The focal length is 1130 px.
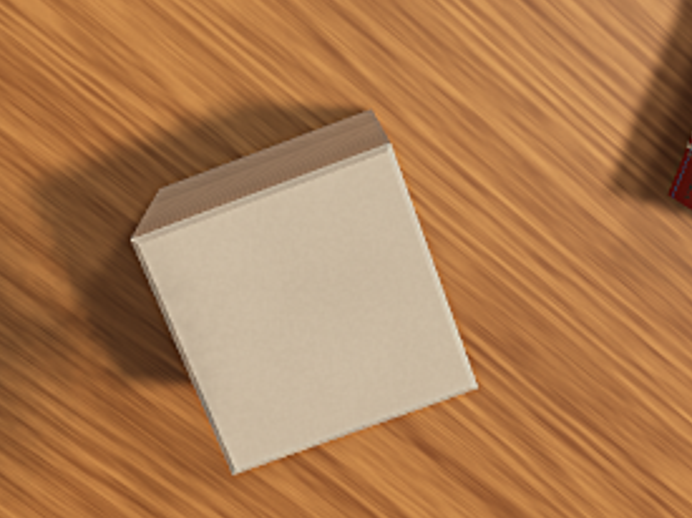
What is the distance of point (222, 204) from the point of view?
18.1 centimetres

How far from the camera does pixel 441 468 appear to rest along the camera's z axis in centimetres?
24.2

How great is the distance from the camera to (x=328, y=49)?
21.9cm

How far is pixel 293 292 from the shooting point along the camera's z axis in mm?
184

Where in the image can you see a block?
(303, 292)

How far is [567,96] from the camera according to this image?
223 millimetres
